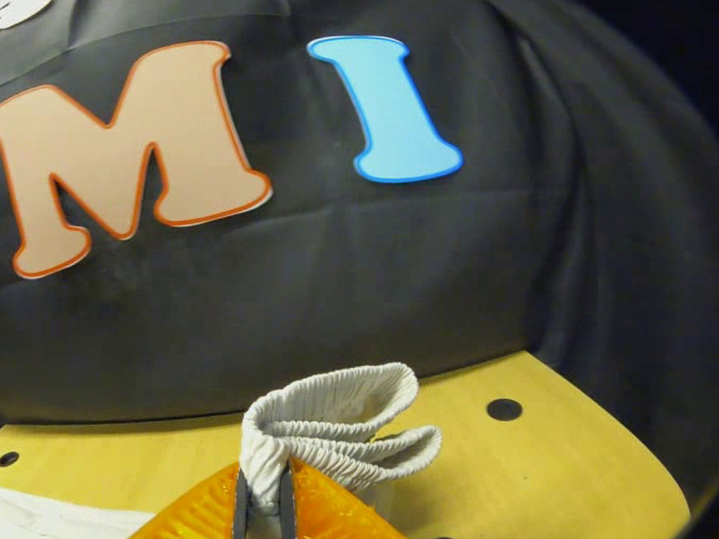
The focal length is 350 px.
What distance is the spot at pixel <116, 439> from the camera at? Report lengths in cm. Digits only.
33.8

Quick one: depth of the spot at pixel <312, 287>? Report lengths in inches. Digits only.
15.7

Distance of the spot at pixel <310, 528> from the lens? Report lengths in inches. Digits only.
2.7

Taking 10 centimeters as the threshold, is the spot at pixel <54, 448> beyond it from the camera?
Yes.

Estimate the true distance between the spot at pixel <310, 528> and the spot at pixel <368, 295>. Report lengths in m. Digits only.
0.356

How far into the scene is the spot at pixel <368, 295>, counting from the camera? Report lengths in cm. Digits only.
42.3

